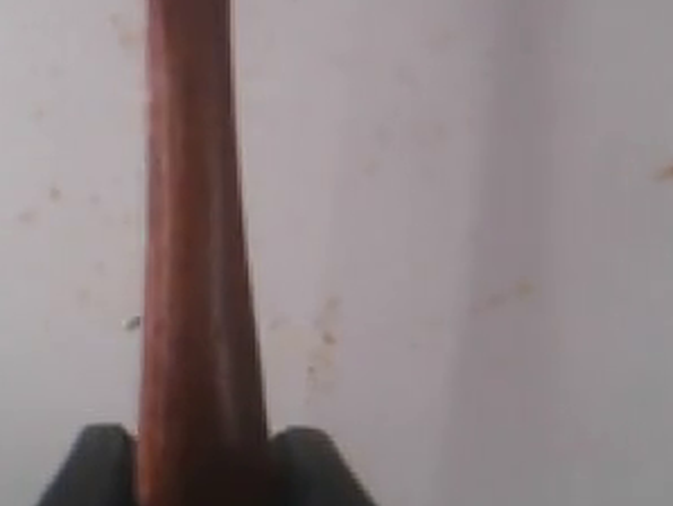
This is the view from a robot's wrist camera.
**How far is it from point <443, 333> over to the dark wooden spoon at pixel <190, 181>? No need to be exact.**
About 3 in.

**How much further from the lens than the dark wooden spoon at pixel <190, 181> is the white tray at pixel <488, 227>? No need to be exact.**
About 3 in.

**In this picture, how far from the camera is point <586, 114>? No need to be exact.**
About 7 in.

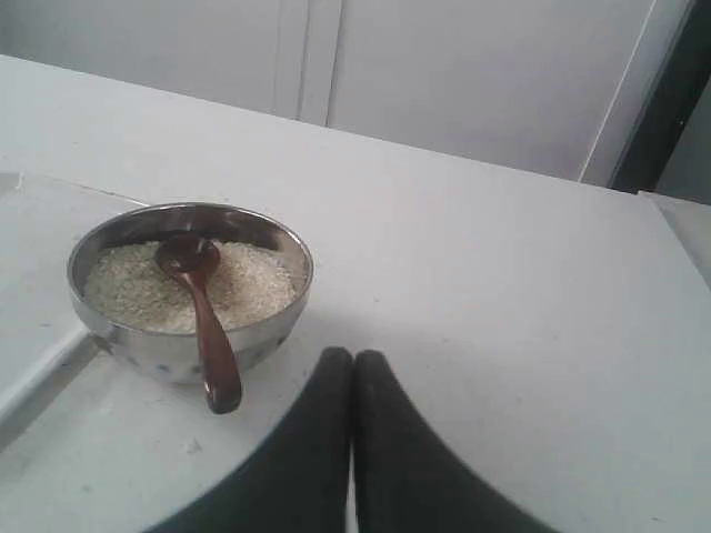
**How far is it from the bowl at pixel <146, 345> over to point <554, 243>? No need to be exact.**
About 17 in.

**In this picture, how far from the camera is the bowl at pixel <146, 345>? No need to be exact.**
About 12 in.

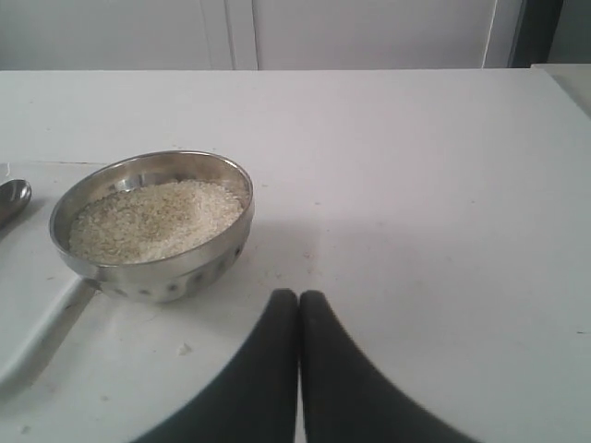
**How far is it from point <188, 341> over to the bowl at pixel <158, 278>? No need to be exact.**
About 2 in.

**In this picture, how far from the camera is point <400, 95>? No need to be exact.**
About 26 in.

